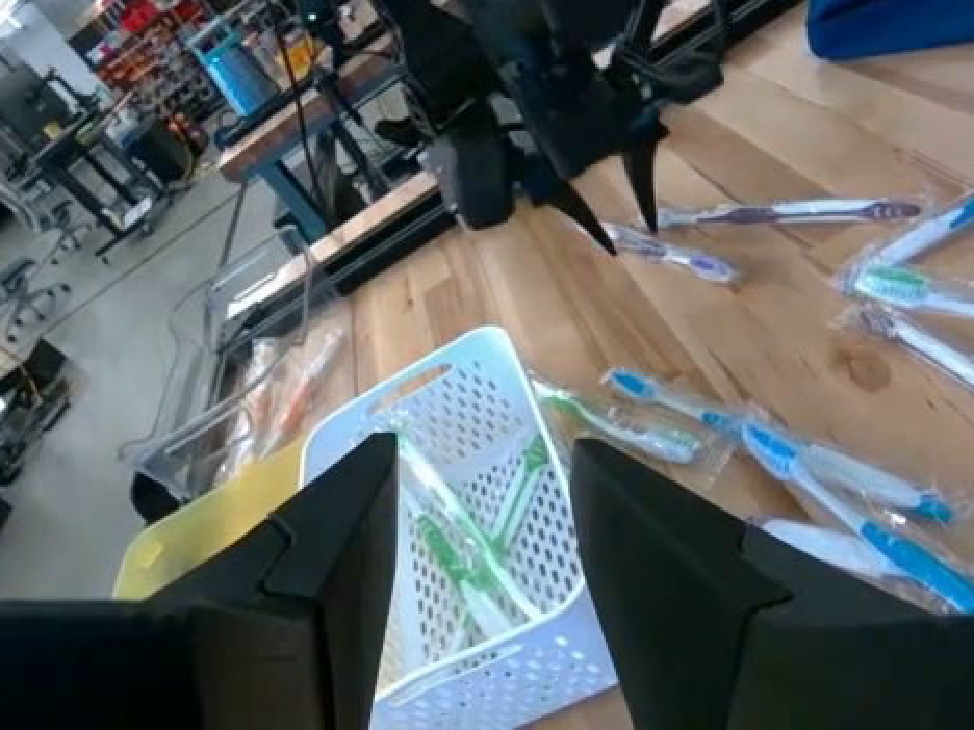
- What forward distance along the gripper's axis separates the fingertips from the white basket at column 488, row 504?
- Roughly 260 mm
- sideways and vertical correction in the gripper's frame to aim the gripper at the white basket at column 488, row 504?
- 25 mm to the right, 166 mm down
